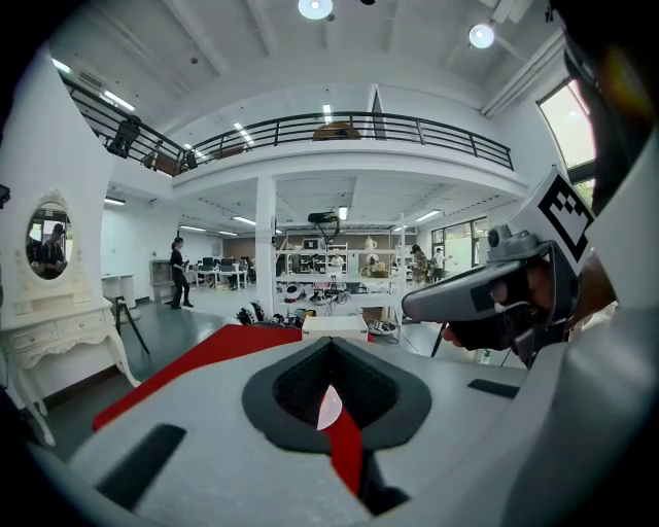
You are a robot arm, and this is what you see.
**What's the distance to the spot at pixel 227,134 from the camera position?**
2386mm

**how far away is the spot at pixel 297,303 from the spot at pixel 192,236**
6179mm

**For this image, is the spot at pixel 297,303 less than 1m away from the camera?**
no

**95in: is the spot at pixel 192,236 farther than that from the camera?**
yes

